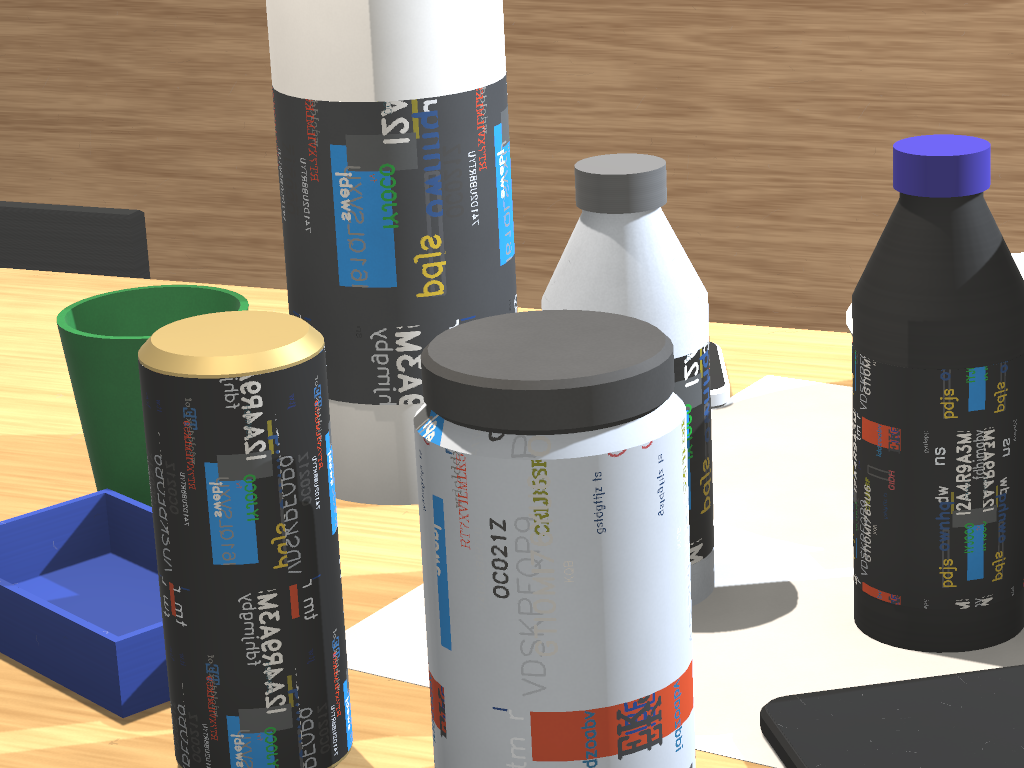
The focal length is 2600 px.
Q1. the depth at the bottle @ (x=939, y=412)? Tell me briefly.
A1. Close to 81 cm.

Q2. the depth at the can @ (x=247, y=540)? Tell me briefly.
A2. Close to 73 cm.

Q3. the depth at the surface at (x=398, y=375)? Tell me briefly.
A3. Close to 97 cm.

